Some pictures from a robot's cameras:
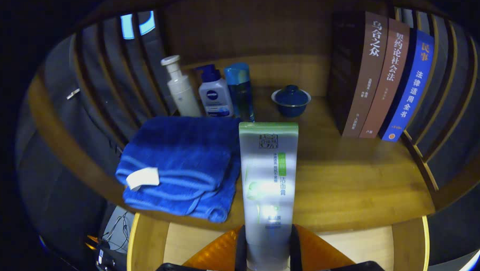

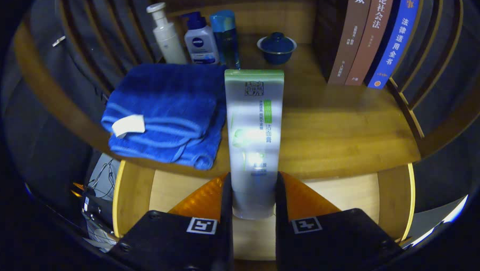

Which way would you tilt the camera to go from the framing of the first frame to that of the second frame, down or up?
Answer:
Down.
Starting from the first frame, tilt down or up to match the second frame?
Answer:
Down.
